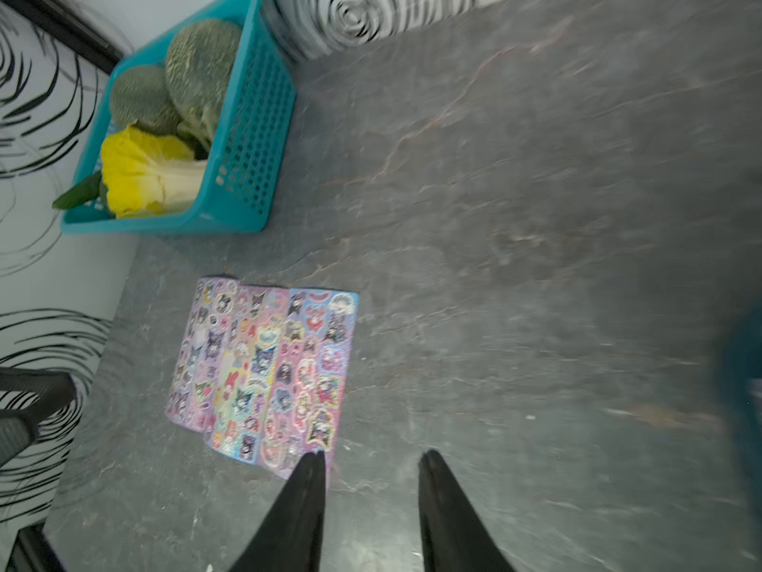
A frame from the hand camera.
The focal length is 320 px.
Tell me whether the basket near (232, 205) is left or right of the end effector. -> left
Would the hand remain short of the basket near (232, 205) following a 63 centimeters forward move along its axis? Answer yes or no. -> No.
